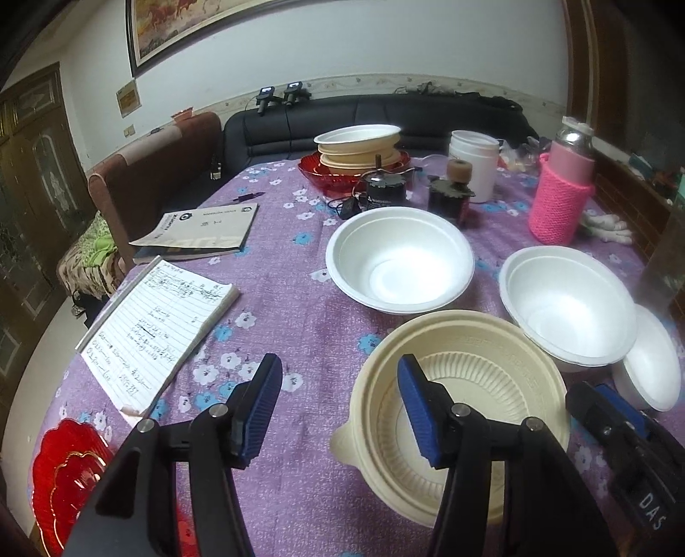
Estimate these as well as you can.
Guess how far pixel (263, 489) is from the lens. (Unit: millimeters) 137 millimeters.
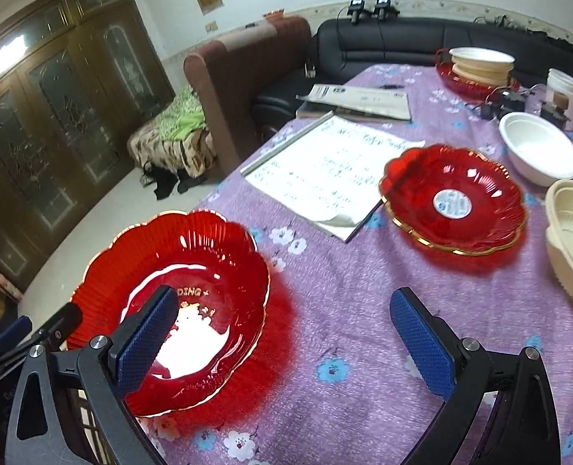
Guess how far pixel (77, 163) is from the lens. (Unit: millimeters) 1998 millimeters.
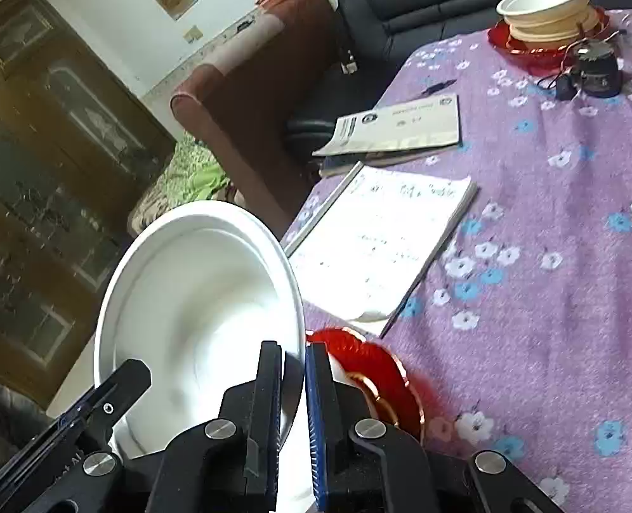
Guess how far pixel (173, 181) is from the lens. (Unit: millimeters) 2267 millimeters.
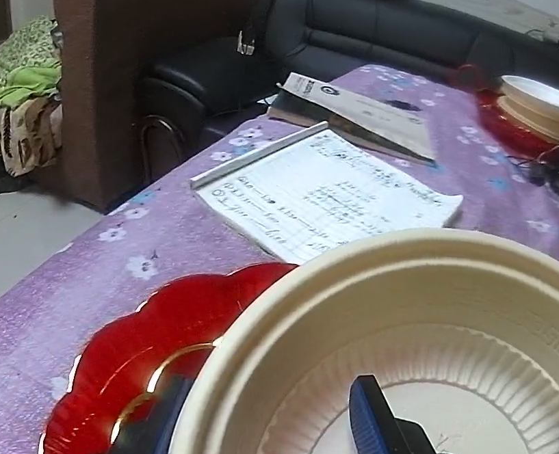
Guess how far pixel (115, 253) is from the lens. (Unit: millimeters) 266 millimeters.
